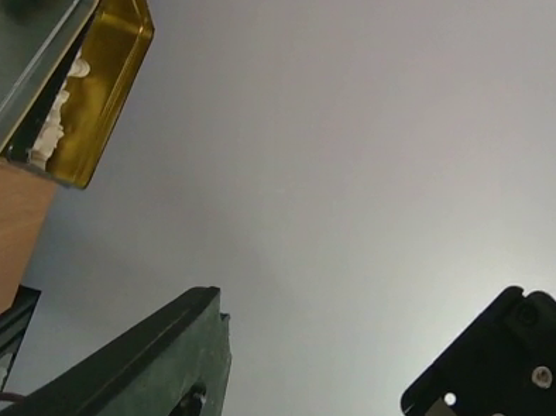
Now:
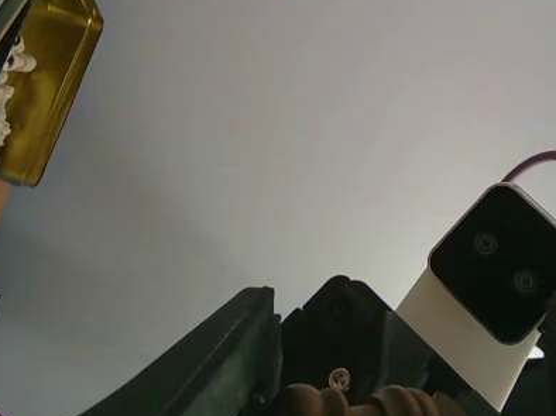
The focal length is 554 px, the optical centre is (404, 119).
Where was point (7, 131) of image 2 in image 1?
[61, 134]
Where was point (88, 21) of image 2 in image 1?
[140, 29]
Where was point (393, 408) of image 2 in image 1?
on the gripper
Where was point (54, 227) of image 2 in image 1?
[95, 228]
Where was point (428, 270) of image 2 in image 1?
moved
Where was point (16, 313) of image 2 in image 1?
[55, 310]
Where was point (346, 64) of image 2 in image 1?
[384, 77]
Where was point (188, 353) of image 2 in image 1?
on the gripper
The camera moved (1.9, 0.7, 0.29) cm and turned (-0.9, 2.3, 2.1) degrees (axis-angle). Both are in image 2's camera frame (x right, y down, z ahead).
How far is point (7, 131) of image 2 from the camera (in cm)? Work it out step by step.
In image 1: (61, 134)
Lens distortion: too large to triangulate
Depth by eye ≈ 48.1 cm
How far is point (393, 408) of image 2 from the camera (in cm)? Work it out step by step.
In image 1: it moves with the camera, so can't triangulate
Depth by eye ≈ 9.6 cm
